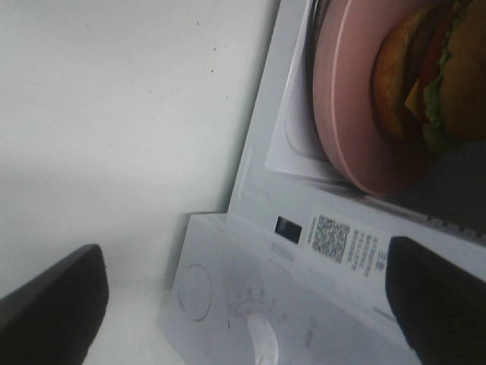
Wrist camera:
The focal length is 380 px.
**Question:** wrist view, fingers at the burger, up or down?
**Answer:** Up

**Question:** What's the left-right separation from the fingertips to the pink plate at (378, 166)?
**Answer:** Right 12.0 centimeters

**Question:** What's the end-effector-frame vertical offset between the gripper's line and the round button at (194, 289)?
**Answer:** Down 8.8 centimeters

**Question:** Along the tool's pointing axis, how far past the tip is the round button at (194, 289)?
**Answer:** Approximately 10.1 centimeters

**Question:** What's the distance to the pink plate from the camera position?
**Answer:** Approximately 32.7 centimeters

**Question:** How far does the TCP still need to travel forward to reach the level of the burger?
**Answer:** Approximately 17.7 centimeters

